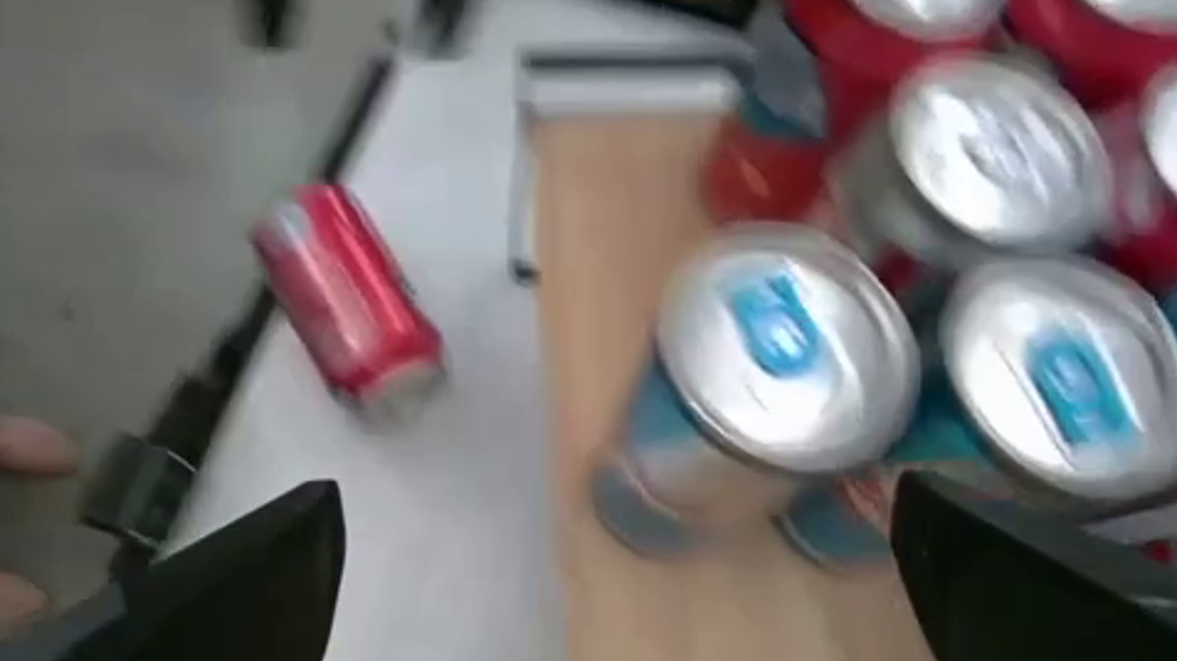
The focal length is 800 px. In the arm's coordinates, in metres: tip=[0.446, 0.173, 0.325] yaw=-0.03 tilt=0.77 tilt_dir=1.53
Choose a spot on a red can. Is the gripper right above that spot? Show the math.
Red can: at (1111, 11)
Where the gripper would land: (560, 648)
Offset right in the image ≈ 0.146 m
Offset up in the image ≈ 0.155 m
Image right, in the arm's axes = (cos(yaw), sin(yaw)) = (cos(-0.03), sin(-0.03)) = (1.000, -0.030)
Image up, in the arm's axes = (-sin(yaw), cos(yaw)) = (0.030, 1.000)
Move = offset right × image right + offset up × image up = 0.146 × (1.000, -0.030) + 0.155 × (0.030, 1.000) = (0.151, 0.151) m
Goal = tip + move = (0.446, 0.173) + (0.151, 0.151) = (0.597, 0.324) m
Length of the move = √(0.151² + 0.151²) = 0.214 m
Lined up (within 0.02 m)? 0.214 ≥ 0.02, so no
